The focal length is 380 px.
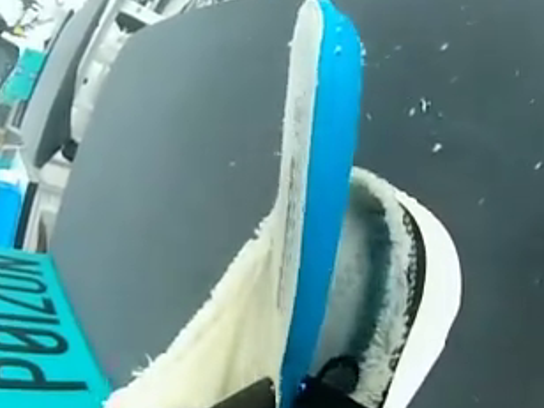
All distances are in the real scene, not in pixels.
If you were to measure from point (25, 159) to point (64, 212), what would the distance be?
3.632 feet

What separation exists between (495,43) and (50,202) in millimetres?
1322

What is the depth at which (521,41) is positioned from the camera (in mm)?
142

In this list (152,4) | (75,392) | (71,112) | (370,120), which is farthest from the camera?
(152,4)

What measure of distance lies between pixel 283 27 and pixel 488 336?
25.1cm

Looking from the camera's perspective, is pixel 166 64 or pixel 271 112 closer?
pixel 271 112

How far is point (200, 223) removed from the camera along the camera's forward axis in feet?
0.882

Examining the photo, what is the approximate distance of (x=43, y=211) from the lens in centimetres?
114.2

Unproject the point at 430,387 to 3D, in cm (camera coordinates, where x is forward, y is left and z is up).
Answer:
(13.4, -6.7, -7.6)

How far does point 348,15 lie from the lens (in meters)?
0.225

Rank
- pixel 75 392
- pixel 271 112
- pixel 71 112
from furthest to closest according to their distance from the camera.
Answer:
1. pixel 71 112
2. pixel 75 392
3. pixel 271 112

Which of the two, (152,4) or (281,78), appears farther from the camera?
(152,4)

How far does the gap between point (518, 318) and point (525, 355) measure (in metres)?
0.015

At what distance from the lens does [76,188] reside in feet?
1.696

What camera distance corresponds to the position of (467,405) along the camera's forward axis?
0.396ft

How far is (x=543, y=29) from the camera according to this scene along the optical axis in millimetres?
134

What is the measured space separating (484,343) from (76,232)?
0.495m

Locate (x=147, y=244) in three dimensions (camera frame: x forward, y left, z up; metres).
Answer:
(0.316, 0.110, -0.034)

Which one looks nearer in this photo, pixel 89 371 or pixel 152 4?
pixel 89 371

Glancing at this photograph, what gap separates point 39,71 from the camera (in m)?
2.067

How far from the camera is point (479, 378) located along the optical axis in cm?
12.1

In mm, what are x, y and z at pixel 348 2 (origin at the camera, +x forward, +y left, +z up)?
(228, -51, 141)

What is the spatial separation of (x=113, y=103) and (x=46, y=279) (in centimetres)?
27.3
